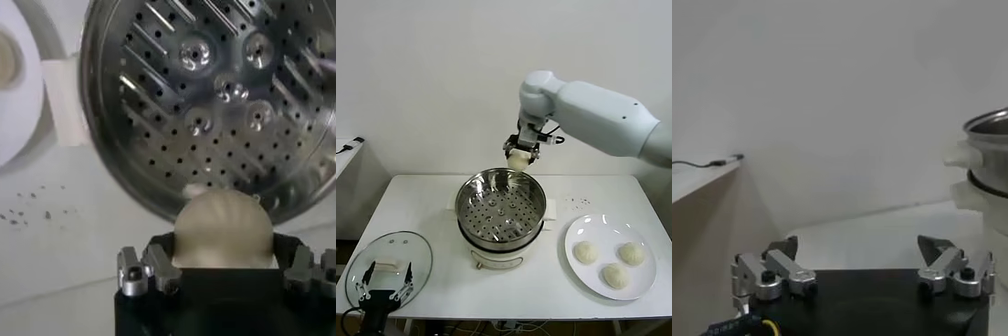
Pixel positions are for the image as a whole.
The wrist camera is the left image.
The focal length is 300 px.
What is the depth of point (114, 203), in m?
0.52
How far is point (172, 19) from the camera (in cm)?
31.0
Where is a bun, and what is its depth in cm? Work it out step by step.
Position in the image: (223, 228)
Opposite edges: (173, 225), (272, 225)
Span in the image = 272 - 173 = 99 px
Real span: about 7.5 cm
Depth = focal length * real span / span in the image = 300 * 7.5 / 99 = 22.7 cm
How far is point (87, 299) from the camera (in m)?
0.53
